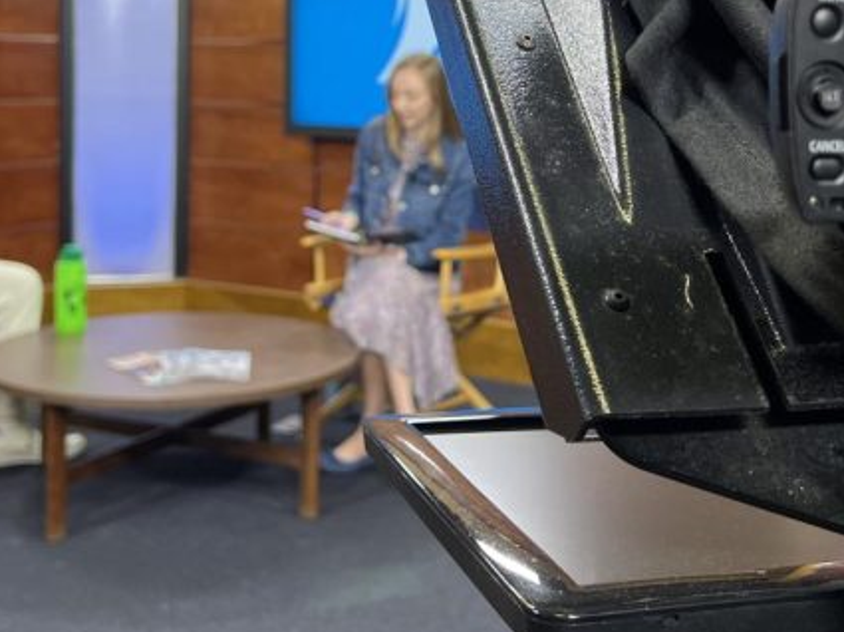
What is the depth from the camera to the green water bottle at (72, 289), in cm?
427.3
